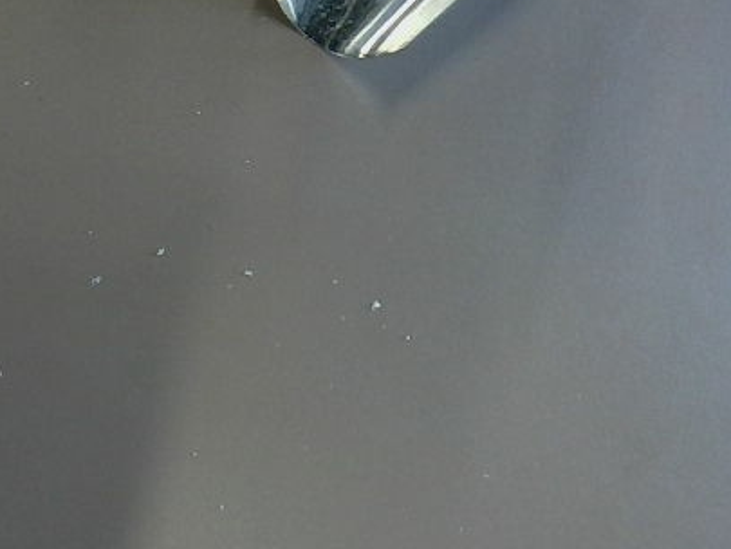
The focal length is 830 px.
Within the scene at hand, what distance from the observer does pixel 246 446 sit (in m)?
0.324

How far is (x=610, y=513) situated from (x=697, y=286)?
9.8cm

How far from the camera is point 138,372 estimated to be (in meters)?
0.320

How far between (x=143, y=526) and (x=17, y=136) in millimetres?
158

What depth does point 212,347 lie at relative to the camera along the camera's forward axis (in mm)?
323

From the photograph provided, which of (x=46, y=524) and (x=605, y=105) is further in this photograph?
(x=605, y=105)

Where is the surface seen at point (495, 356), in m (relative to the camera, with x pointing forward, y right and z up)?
(0.334, 0.052, -0.033)

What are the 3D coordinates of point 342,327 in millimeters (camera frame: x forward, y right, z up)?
(328, -9, -21)

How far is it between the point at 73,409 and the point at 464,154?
18.3 centimetres

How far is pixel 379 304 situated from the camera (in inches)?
12.98

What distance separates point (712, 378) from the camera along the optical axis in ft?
1.122

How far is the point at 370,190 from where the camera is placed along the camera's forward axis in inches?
12.99

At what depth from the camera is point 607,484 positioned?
1.107 feet

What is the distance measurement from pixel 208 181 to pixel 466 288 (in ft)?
0.361

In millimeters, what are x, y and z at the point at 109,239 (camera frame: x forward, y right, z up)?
(320, -99, 14)

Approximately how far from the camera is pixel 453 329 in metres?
0.332

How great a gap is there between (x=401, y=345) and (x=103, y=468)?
0.125 meters

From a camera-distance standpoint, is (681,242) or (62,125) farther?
(681,242)

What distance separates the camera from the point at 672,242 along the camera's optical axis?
1.119 feet

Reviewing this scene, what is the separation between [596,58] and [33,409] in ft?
0.856
